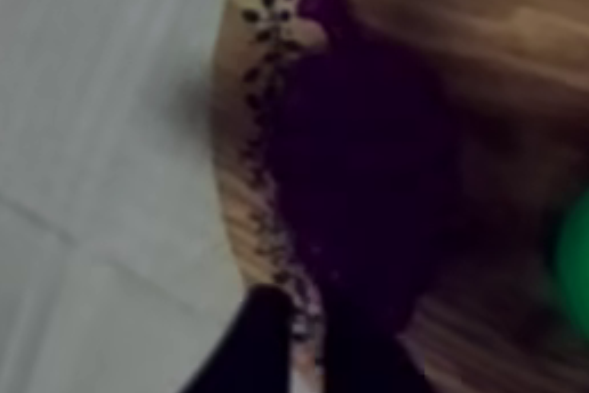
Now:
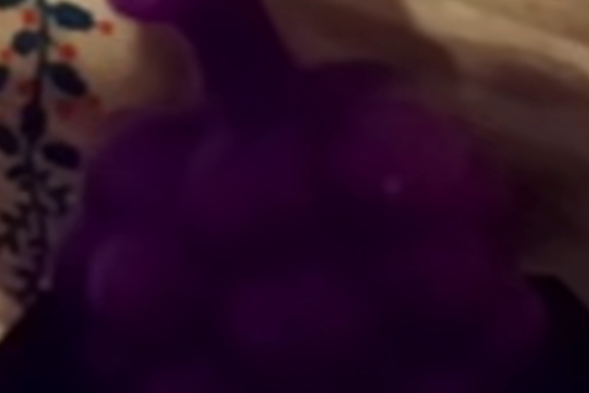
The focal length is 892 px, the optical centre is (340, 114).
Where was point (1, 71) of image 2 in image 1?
[256, 70]
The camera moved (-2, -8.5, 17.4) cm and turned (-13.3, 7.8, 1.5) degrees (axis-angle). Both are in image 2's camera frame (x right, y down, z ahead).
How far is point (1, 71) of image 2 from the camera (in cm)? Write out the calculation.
In image 1: (256, 70)
Lens distortion: too large to triangulate
Depth ≈ 14.5 cm
